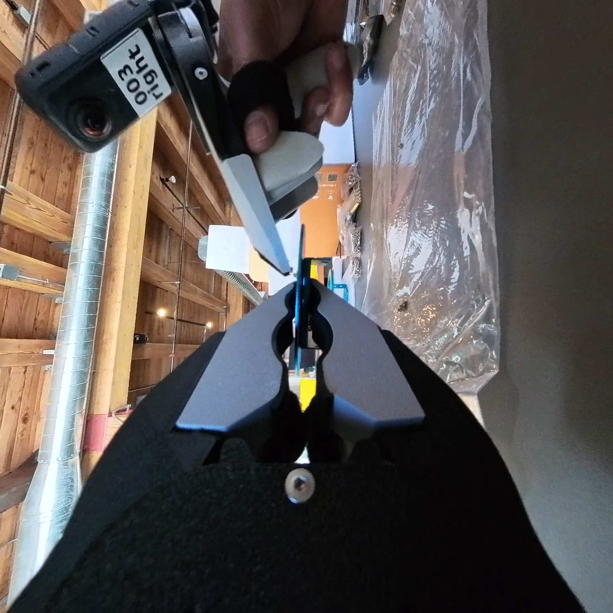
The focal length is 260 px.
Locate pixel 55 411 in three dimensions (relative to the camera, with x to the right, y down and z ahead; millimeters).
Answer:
(-2086, 870, 2134)

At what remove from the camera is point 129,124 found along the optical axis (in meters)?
0.178

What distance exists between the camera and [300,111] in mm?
167

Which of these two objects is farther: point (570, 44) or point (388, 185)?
point (388, 185)

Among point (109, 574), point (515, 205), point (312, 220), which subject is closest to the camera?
point (109, 574)

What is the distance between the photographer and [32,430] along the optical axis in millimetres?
2464

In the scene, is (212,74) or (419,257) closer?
(212,74)

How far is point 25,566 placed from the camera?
1917 mm

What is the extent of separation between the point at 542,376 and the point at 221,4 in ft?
0.719

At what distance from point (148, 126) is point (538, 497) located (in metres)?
4.387

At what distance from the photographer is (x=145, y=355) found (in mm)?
3719

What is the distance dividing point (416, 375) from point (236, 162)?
129mm

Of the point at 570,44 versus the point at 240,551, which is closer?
the point at 240,551

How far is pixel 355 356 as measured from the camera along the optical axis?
0.085 m

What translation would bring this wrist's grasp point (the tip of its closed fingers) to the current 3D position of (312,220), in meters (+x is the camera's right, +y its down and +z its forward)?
(0.012, -0.155, 0.356)

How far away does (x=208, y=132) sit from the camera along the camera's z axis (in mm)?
127

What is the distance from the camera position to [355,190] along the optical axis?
35.9 centimetres

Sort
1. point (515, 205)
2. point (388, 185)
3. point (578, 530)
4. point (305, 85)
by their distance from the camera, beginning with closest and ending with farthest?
point (578, 530) < point (515, 205) < point (305, 85) < point (388, 185)

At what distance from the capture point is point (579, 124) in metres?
0.071

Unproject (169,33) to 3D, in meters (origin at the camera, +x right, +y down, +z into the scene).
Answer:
(-0.066, -0.132, 0.124)

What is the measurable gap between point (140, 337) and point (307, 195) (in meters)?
4.024

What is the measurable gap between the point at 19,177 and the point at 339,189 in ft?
11.415

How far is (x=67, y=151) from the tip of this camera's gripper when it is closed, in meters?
4.150

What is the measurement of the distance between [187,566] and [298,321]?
0.266 ft

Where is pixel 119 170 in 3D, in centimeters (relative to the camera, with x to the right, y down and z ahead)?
(-213.8, -155.4, 293.6)

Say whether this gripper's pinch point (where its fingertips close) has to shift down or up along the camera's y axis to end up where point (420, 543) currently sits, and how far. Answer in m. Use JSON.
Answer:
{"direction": "down", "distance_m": 0.054}

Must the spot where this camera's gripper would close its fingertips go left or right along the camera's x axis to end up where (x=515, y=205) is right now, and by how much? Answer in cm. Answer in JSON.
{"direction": "right", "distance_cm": 7.6}
